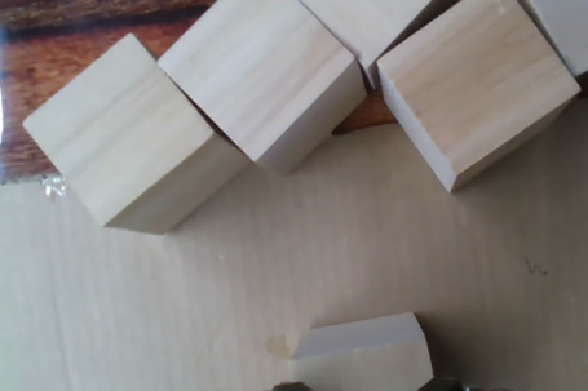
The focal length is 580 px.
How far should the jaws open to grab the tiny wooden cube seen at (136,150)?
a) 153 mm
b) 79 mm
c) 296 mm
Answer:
b
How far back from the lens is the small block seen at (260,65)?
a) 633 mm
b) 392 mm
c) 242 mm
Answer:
c
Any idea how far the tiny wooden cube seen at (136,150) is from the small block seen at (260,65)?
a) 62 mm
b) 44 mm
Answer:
a
